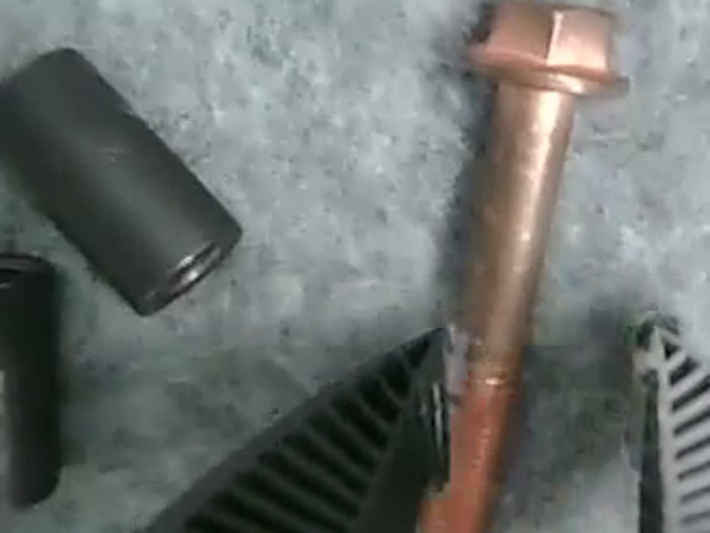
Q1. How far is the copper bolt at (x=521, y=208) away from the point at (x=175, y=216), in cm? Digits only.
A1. 4.7

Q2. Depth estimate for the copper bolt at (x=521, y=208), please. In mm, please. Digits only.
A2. 124

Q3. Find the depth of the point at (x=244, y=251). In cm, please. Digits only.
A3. 14.9

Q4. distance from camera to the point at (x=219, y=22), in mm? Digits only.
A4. 145

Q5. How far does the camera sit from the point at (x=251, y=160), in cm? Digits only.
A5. 14.6

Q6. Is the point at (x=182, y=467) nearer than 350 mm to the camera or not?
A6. yes

